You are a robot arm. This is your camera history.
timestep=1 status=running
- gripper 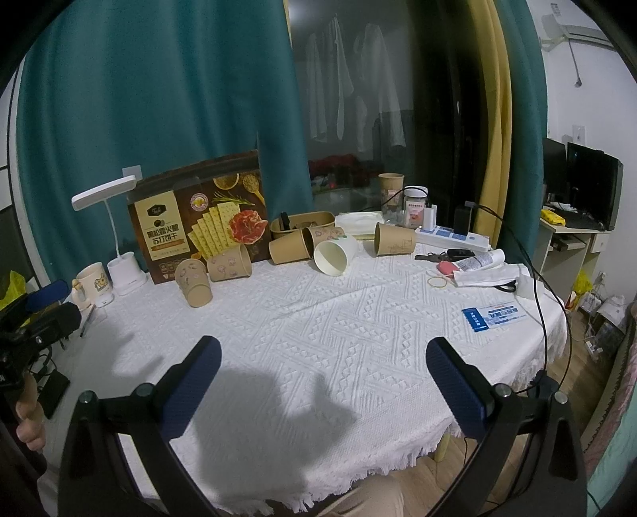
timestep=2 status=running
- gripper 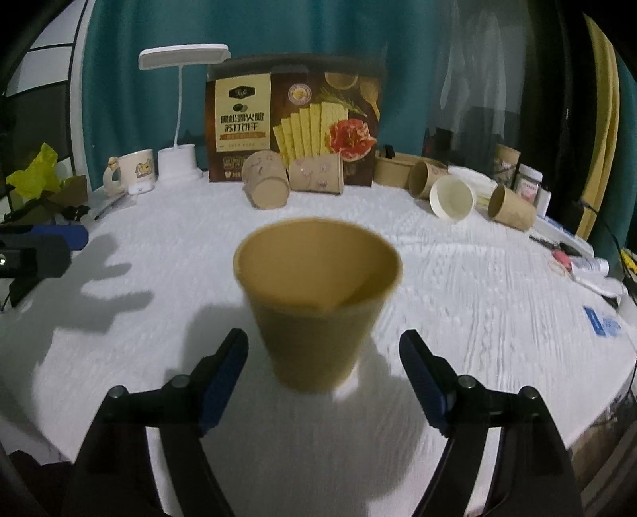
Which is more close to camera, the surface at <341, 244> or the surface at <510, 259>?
the surface at <341, 244>
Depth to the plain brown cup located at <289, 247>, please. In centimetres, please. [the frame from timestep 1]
53.4 centimeters
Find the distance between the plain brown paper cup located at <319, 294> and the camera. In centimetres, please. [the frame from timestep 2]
14.8 centimeters
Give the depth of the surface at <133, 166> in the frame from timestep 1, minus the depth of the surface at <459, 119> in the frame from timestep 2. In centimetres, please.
-40.9 centimeters
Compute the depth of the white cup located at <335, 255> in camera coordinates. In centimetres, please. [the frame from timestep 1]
48.6 centimeters
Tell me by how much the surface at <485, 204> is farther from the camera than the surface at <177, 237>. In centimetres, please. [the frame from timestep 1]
29.5 centimeters
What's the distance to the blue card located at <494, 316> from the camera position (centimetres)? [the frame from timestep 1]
32.8 centimeters
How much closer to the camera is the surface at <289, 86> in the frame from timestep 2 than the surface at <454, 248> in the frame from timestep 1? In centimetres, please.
18.2 centimeters
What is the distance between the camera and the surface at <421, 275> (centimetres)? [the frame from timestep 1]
46.2 centimeters
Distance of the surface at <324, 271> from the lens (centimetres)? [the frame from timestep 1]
50.6 centimeters
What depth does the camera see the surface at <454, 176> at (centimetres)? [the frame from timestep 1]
96.5 centimeters
